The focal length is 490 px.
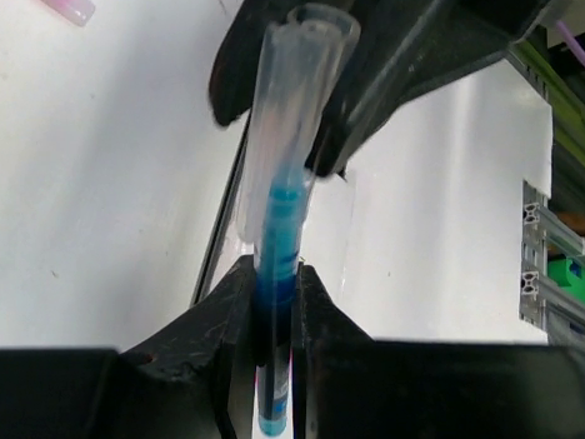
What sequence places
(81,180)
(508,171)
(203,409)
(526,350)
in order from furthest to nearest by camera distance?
(508,171) → (81,180) → (203,409) → (526,350)

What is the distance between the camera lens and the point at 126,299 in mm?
385

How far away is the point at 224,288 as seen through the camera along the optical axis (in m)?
0.115

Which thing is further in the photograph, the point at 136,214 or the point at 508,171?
the point at 508,171

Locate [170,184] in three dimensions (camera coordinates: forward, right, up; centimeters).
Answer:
(42.7, -10.6, 3.0)

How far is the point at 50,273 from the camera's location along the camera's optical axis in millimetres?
355

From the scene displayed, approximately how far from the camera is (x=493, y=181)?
76.4 centimetres

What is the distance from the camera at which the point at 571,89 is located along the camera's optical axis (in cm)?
328.1

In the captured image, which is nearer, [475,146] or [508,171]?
[475,146]

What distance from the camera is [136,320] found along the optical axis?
38.7 cm

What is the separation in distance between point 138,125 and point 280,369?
0.342m

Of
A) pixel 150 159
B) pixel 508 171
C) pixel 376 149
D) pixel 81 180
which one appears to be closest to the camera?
pixel 81 180

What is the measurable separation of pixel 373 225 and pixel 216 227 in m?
0.210

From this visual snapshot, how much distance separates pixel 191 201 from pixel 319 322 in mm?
357

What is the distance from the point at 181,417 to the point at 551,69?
143.81 inches

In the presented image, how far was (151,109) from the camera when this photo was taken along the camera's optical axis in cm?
42.9

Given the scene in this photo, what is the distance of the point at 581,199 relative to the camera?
303.1 centimetres

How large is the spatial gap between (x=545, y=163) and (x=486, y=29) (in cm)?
87.6

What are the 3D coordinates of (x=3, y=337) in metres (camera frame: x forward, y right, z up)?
(0.330, -0.195, -0.079)

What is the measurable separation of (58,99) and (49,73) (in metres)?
0.022

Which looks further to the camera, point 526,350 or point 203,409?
point 203,409

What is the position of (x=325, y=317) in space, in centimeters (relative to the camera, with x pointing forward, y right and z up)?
(9.7, 0.7, -1.9)

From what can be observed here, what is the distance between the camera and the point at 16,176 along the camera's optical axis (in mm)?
353
